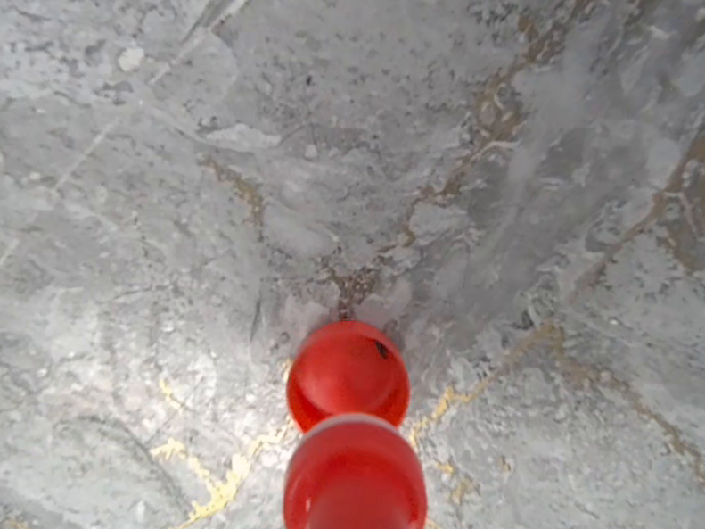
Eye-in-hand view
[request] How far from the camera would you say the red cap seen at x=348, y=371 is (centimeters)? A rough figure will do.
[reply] 13
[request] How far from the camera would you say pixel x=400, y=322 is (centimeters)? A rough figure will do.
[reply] 13
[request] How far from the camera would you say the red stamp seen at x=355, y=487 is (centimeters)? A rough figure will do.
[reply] 9
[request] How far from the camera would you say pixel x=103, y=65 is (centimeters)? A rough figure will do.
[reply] 12
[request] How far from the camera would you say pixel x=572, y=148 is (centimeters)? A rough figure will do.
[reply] 13
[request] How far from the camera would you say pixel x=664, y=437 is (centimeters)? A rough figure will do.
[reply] 14
